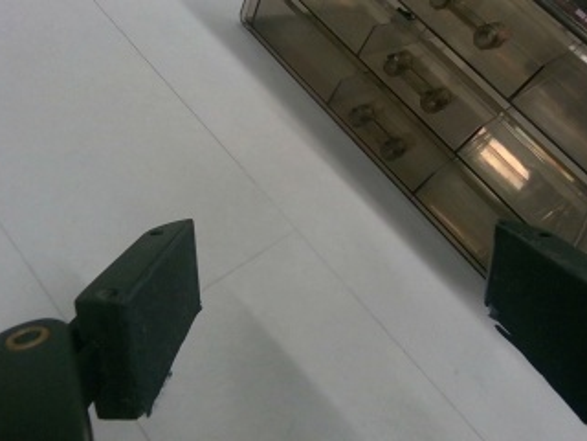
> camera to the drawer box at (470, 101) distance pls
17.6 centimeters
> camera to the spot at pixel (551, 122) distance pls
15.9 centimeters
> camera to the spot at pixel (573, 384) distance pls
7.1 centimeters
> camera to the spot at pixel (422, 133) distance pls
19.6 centimeters
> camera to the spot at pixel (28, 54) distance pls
17.7 centimeters
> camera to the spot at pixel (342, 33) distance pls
20.5 centimeters
